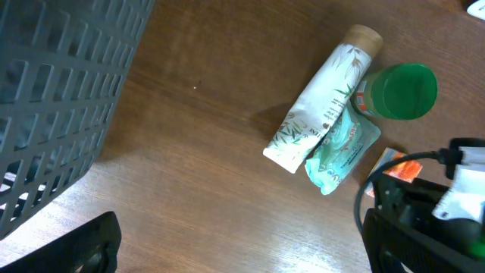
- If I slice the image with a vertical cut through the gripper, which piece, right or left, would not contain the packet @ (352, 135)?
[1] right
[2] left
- 2
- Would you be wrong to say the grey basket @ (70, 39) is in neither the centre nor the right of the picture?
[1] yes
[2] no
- 2
